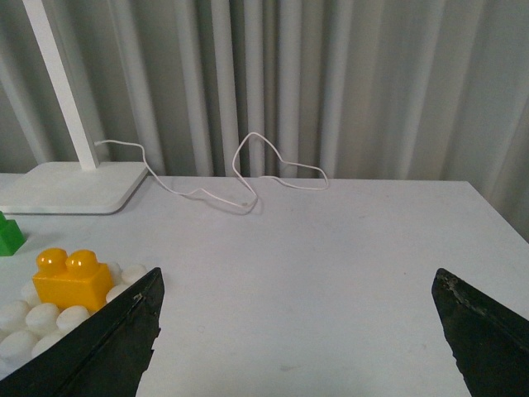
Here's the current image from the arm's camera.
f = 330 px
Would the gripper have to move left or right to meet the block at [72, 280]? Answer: left
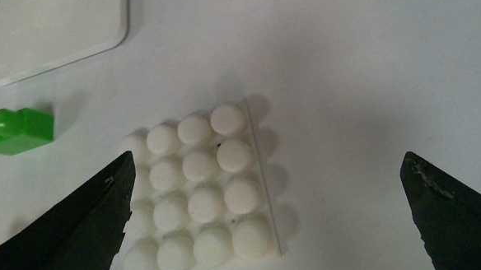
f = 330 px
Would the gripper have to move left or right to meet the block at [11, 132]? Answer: left
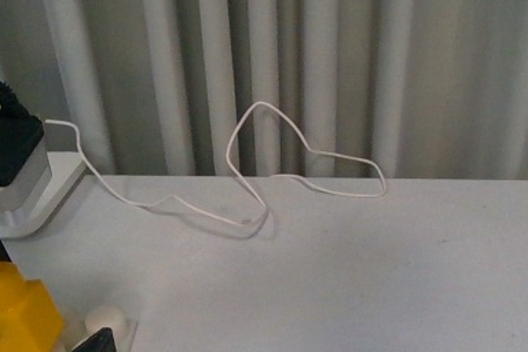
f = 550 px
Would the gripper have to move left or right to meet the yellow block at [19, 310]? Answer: left
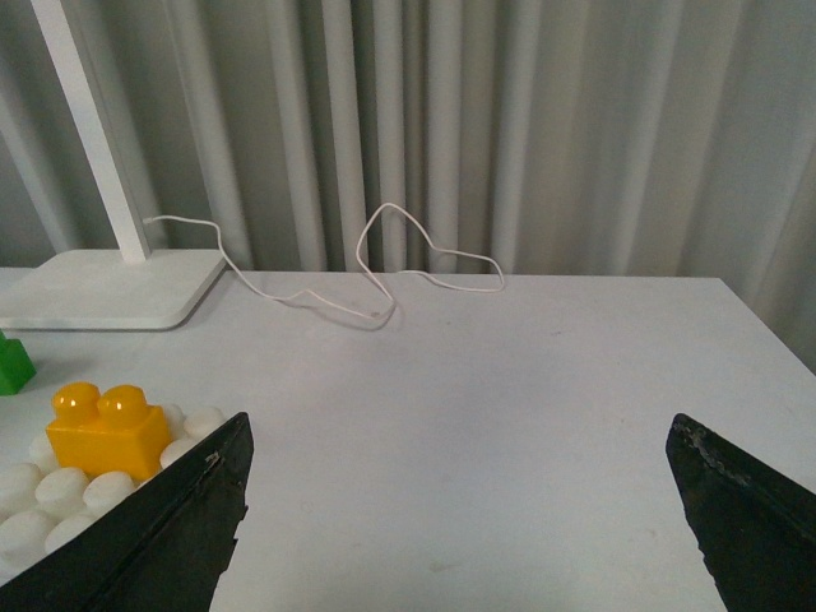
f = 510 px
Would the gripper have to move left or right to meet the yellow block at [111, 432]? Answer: left
